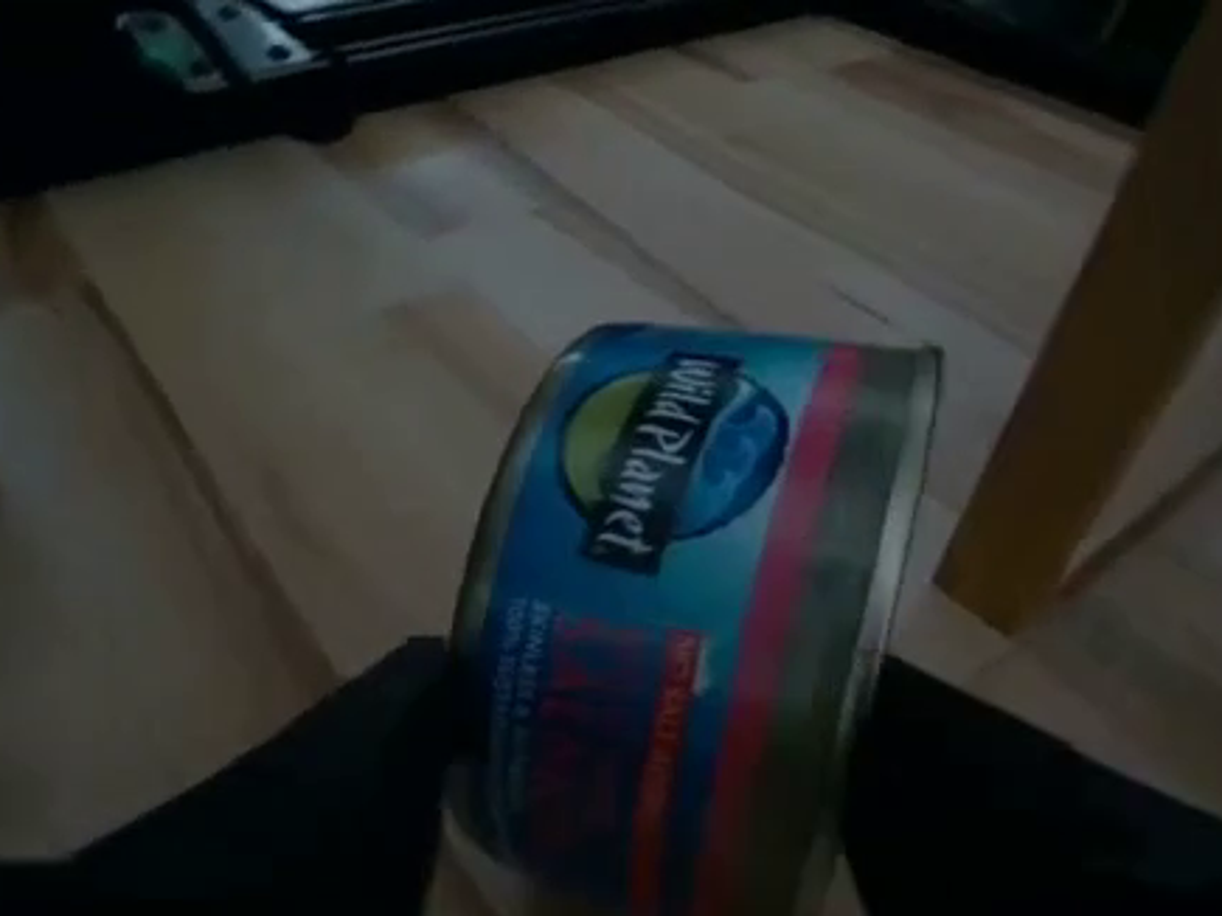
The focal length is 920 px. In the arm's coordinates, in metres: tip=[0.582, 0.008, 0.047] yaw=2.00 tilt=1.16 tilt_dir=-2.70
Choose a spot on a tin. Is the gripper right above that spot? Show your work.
Tin: pixel (698, 608)
Going straight down, the gripper lands at: (639, 665)
Gap right in the picture ≈ 0.004 m
Gap up in the picture ≈ -0.007 m (as if seen from straight overhead; perspective puts the point's pixel above the landing spot)
Picture right, in the arm's axes = (cos(yaw), sin(yaw)) = (cos(2.00), sin(2.00)) = (-0.416, 0.909)
Picture up, in the arm's axes = (-sin(yaw), cos(yaw)) = (-0.909, -0.416)
Move = gap right × picture right + gap up × picture up = 0.004 × (-0.416, 0.909) + (-0.007) × (-0.909, -0.416) = (0.005, 0.007) m
New position = tip + move = (0.582, 0.008) + (0.005, 0.007) = (0.587, 0.015) m
Distance to move = √(0.005² + 0.007²) = 0.009 m
Lined up (within 0.02 m)? 0.009 < 0.02, so yes
